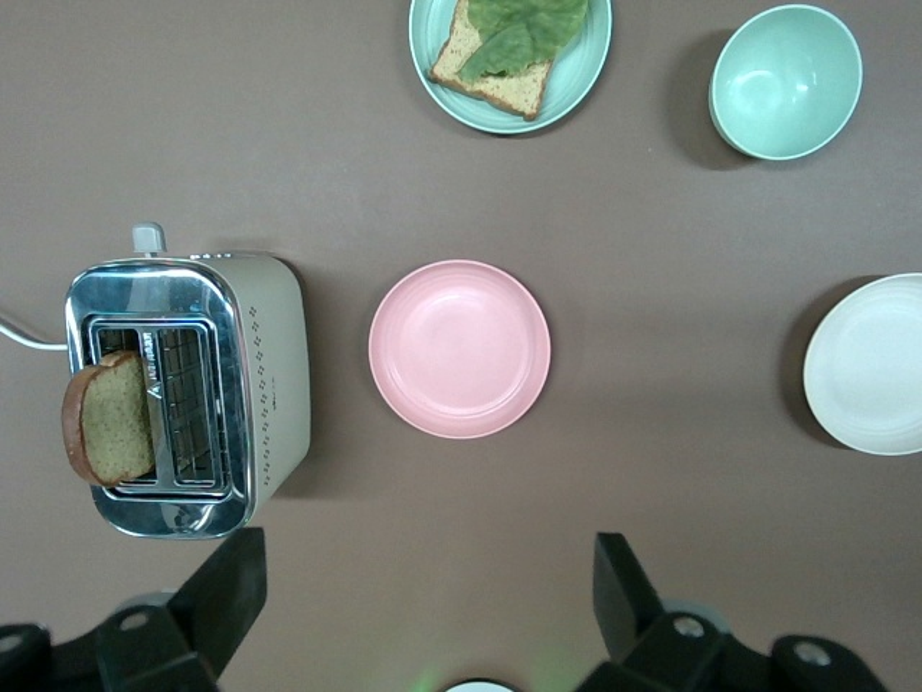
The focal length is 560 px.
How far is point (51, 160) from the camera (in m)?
0.616
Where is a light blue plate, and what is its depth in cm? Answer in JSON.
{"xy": [578, 65], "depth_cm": 56.2}
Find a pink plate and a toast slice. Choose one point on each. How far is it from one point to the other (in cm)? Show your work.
Pink plate: at (458, 342), depth ≈ 63.0 cm
Toast slice: at (104, 410), depth ≈ 44.5 cm
Gap across the image ≈ 28.8 cm
Depth gap = 63.0 - 44.5 = 18.5 cm
Distance = √(gap across the image² + depth gap²) = √(28.8² + 18.5²) = 34.2 cm
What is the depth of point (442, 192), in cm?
60.3
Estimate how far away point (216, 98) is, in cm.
59.5
